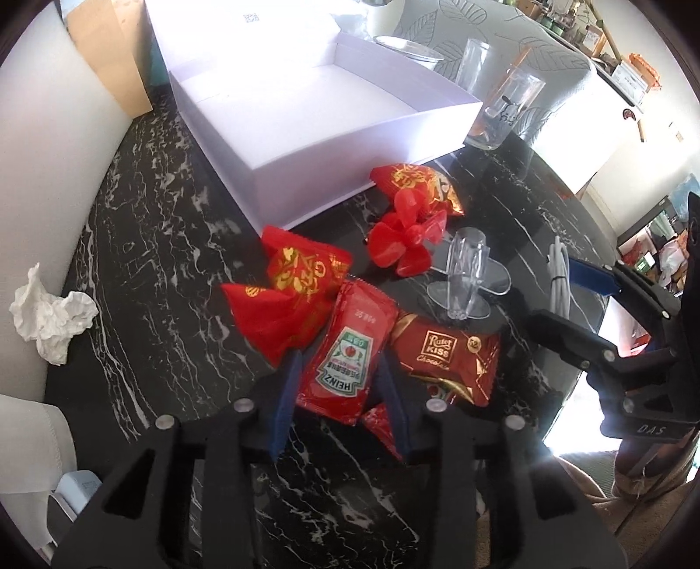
Determine whether pixel x=507, y=309 is positioned at a distance of less than 7cm from the camera. (Y/N) N
So how far away from us is pixel x=393, y=237 in this picture? (in cm) 14.5
Estimate depth: pixel x=390, y=317. (in cm) 14.1
Taking depth into account, what's the distance between pixel x=390, y=317 and pixel x=186, y=136? (in cm) 24.8
please estimate depth for pixel x=500, y=122
(in cm) 19.7
Calculate the distance from pixel x=500, y=122 to pixel x=352, y=369. (in cm) 26.2
Determine the distance from pixel x=507, y=309 to pixel x=393, y=237. (in cm) 10.2
Need the closer of pixel x=448, y=359 and pixel x=186, y=136 to the camera. pixel x=448, y=359
